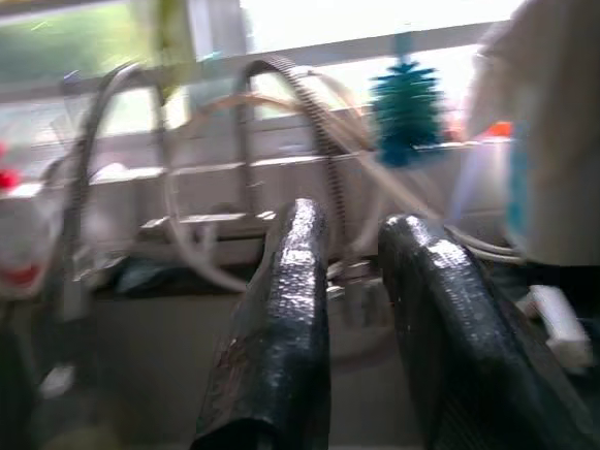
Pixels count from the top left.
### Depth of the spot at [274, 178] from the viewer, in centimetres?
47.1 centimetres

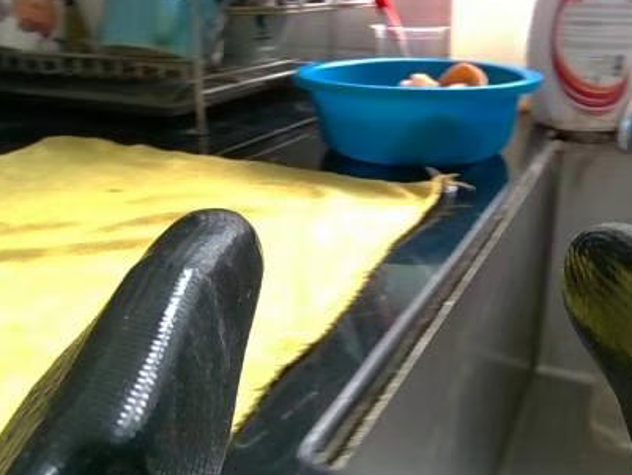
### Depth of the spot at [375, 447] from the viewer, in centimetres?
18.4 centimetres

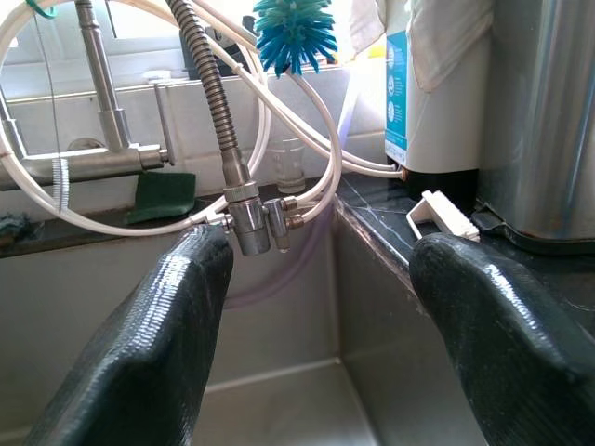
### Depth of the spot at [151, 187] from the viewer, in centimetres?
39.8 centimetres

